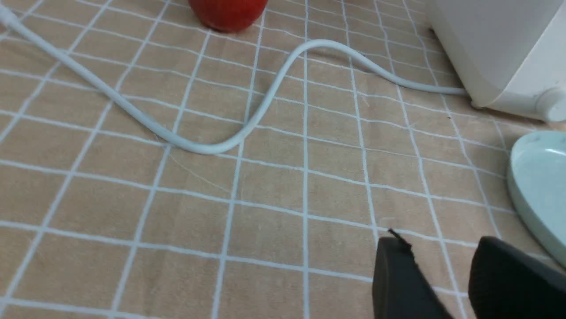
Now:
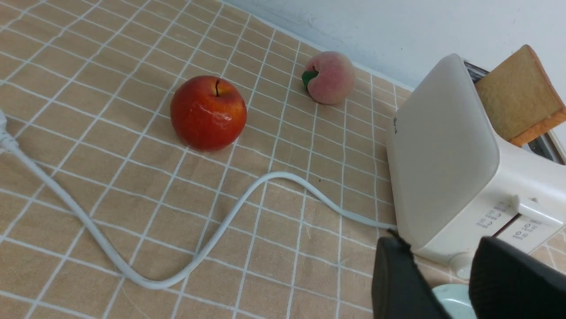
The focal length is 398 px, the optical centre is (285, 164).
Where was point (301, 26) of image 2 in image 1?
out of view
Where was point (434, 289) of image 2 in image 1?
[520, 140]
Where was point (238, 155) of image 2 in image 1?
[267, 36]
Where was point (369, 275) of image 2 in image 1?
[444, 136]
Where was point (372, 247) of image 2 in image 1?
[441, 110]
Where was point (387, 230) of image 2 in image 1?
[452, 95]
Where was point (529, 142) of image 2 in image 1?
out of view
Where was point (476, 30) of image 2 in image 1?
out of view
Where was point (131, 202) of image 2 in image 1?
[159, 78]
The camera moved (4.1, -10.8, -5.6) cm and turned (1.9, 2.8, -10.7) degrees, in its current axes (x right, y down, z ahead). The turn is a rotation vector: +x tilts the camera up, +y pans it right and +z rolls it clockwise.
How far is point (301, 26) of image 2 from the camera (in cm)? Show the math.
In image 1: out of view, so can't triangulate
Depth by eye: about 74.3 cm
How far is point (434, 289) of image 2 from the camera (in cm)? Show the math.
In image 1: (520, 140)
Lens distortion: small
With the camera's turn undone = (520, 140) rotated by (-1.9, -2.8, 10.7) degrees = (494, 195)
Shift in y = 195 - 289 = -94 px
Pixels from centre = 195 - 164 = 31 px
Depth = (focal length * move down - pixels from centre * move ahead) / shift = (398 * (-10.8) - 31 * (-5.6)) / (-94) = (-4298.4 - (-173.6)) / (-94) = -4124.8 / (-94) = 43.9 cm
